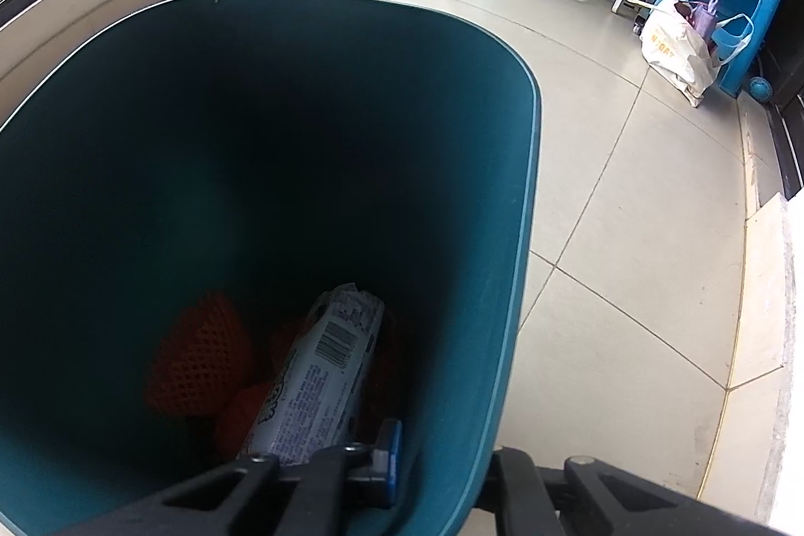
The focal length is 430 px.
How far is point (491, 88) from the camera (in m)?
0.139
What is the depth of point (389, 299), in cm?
32.5
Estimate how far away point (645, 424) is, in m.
0.398
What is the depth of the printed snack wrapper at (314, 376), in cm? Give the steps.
Real span ≈ 6.0 cm
Edge pixels: (284, 361), (360, 399)
Span in pixels = √((360 - 284)² + (399 - 361)²) = 85 px
Distance from the camera = focal length · real span / span in pixels = 430 · 6.0 / 85 = 30.4 cm
